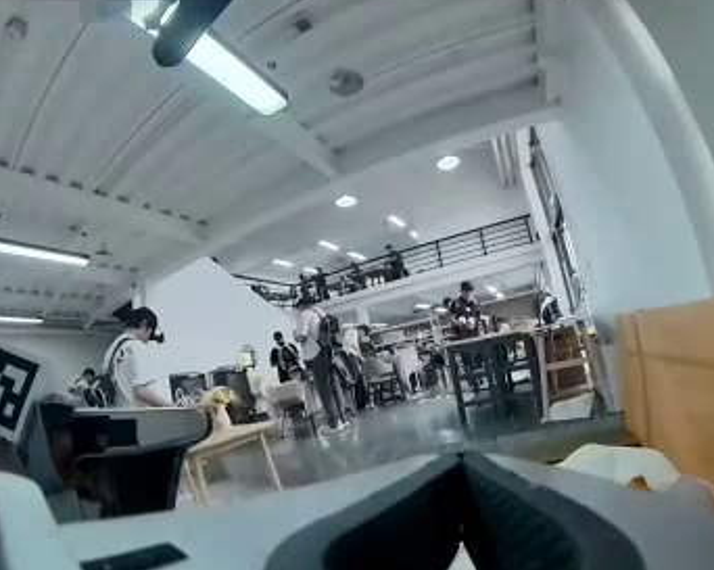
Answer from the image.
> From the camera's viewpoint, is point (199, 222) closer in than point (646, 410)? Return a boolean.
False
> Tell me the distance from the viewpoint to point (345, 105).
Approximately 7.4 feet.
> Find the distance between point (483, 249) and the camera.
Approximately 17.3 feet.
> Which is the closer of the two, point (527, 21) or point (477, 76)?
Point (527, 21).
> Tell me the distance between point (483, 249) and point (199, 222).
Approximately 14.2 feet.
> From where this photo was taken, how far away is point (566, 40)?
Approximately 4.4 feet.
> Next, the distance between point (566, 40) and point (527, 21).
Approximately 1.0 feet.
